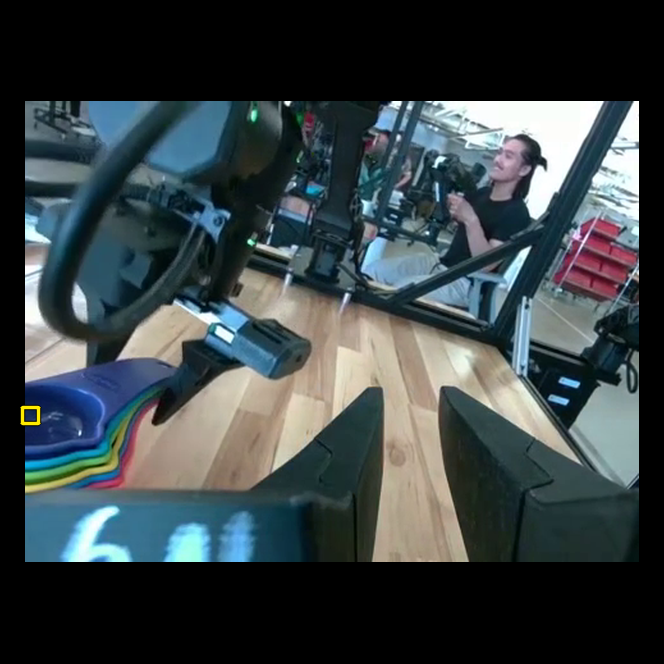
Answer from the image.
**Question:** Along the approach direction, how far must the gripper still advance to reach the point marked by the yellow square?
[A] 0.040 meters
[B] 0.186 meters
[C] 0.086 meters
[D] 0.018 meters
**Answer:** [C] 0.086 meters

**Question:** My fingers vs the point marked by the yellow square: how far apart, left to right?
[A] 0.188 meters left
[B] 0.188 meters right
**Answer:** [A] 0.188 meters left

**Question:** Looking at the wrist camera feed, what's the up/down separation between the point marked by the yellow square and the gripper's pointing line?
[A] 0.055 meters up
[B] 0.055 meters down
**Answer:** [B] 0.055 meters down

